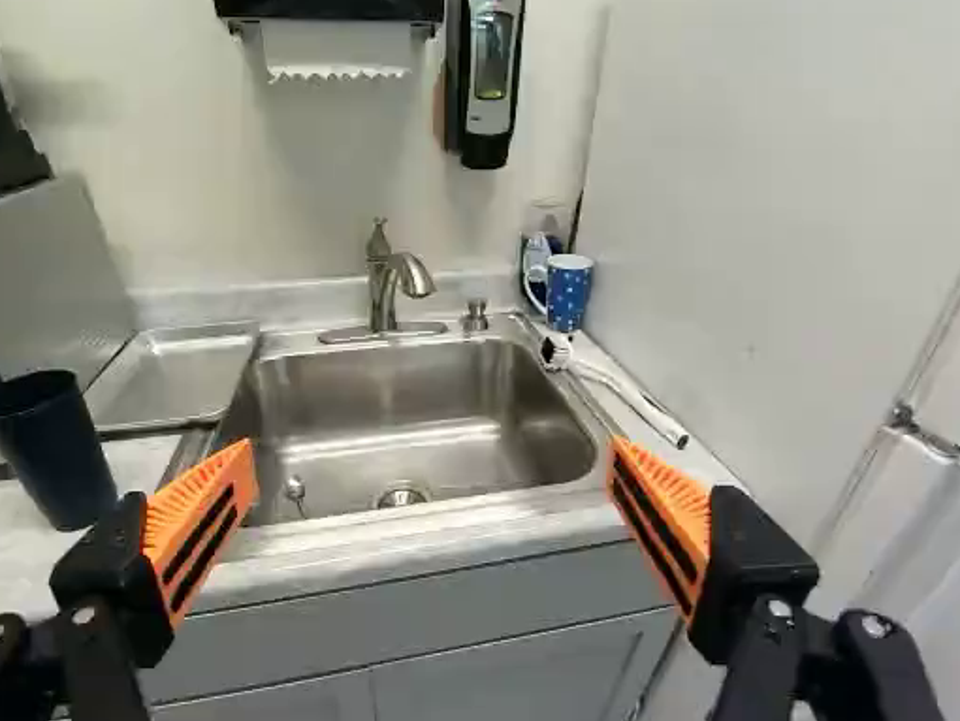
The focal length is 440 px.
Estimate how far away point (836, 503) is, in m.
0.407
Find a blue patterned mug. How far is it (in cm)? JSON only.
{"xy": [565, 290], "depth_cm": 79.9}
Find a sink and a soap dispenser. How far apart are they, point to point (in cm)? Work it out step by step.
Sink: pixel (411, 426), depth ≈ 87.0 cm
Soap dispenser: pixel (486, 64), depth ≈ 67.2 cm
Offset across the image ≈ 59.8 cm
Depth offset = 87.0 - 67.2 = 19.8 cm
Straight-line distance = √(offset across the image² + depth offset²) = √(59.8² + 19.8²) = 63.0 cm
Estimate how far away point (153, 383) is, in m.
0.714
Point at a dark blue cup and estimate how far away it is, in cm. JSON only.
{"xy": [55, 448], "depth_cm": 42.3}
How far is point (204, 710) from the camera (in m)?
0.498
